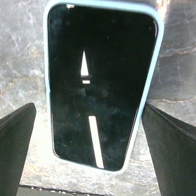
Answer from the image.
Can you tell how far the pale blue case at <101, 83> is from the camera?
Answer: Approximately 13.9 centimeters
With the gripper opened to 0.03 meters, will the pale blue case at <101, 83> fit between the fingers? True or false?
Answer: False
